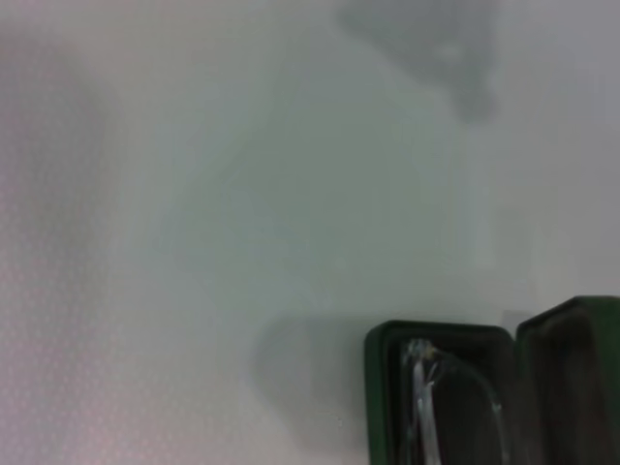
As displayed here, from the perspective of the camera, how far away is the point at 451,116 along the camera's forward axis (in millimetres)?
294

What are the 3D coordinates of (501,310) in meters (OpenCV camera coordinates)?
(0.083, 0.035, 0.266)

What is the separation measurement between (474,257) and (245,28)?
0.146 metres

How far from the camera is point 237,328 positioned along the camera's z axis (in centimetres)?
21.8

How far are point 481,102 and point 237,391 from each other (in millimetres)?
194

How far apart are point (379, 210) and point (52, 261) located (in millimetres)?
132

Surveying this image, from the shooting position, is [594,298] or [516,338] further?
[516,338]

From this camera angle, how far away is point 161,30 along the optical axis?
247mm

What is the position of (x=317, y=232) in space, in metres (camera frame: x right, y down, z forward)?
(0.000, 0.000, 0.244)

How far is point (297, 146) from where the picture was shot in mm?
254

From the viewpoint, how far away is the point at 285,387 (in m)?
0.217

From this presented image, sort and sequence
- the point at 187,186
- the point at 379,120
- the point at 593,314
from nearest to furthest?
the point at 593,314 < the point at 187,186 < the point at 379,120

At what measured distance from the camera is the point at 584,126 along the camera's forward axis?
0.328 meters

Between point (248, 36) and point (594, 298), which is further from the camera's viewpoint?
point (248, 36)

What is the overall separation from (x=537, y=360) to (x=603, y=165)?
0.146 m

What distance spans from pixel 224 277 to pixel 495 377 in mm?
116

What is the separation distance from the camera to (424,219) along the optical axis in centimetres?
26.7

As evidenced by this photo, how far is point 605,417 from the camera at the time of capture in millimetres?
183

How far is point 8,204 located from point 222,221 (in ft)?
0.242

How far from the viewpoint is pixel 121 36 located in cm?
23.9

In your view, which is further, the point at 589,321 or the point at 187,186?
the point at 187,186

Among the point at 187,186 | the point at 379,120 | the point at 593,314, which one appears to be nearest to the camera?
the point at 593,314

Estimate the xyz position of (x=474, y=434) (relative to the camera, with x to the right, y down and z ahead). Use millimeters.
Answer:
(60, 77, 226)
